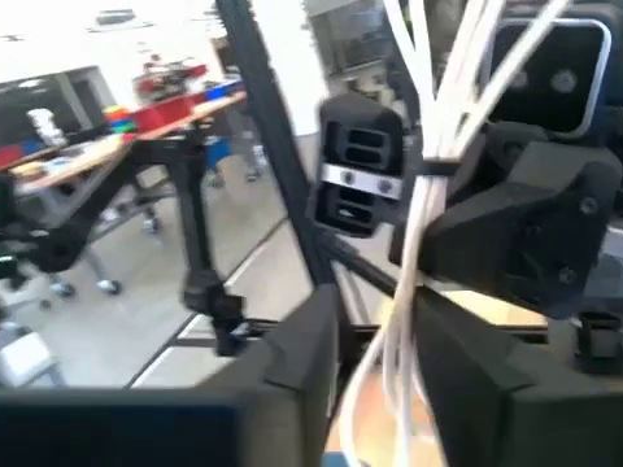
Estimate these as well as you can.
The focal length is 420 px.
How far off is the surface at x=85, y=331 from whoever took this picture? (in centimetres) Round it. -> 297
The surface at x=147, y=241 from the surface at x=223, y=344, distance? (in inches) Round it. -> 144
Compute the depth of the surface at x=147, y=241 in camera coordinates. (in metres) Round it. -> 4.17
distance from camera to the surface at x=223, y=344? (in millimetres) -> 797
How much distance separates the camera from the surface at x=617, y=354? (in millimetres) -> 501
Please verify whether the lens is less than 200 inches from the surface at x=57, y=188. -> yes
